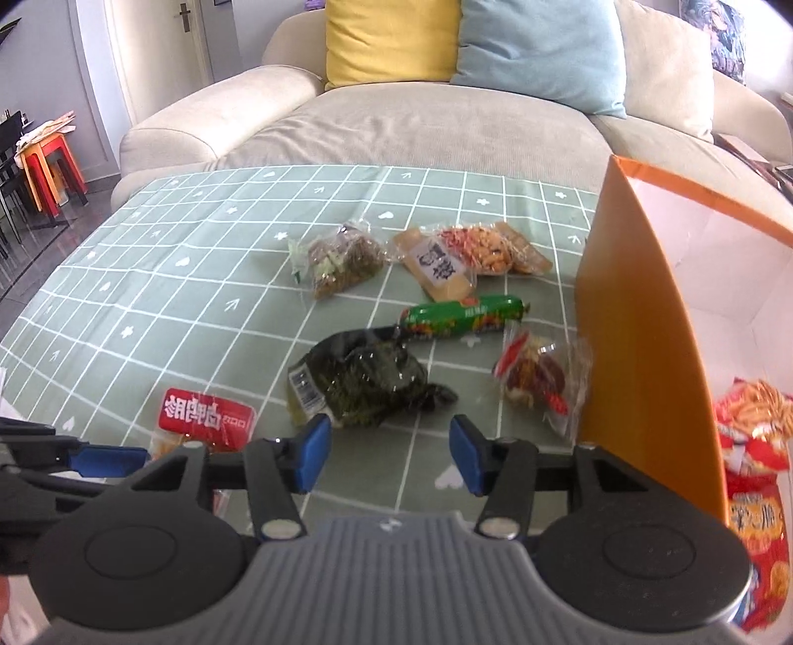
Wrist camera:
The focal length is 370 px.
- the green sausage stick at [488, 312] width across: 0.022 m
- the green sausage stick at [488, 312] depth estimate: 0.240 m
